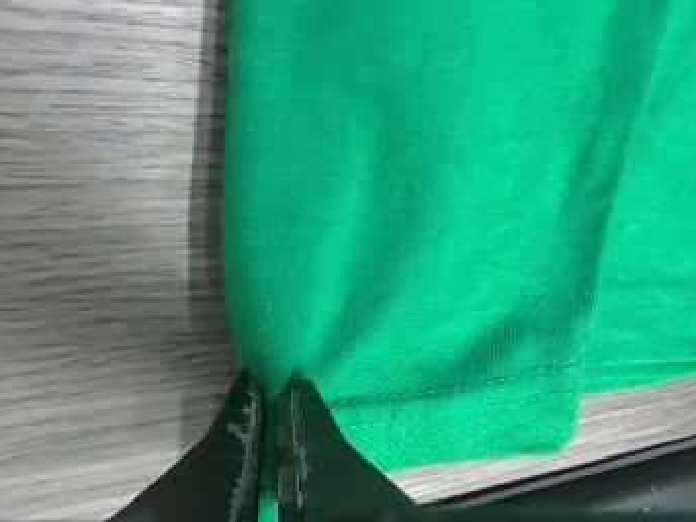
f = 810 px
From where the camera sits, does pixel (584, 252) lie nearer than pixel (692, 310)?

Yes.

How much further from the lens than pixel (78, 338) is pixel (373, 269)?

0.021 metres.

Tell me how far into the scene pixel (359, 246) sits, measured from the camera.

0.143 metres.

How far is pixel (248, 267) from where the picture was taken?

0.133 metres.

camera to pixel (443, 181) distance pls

0.147 metres.

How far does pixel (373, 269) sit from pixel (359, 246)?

0.006 metres.

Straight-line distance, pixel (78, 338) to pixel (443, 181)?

0.069 metres.

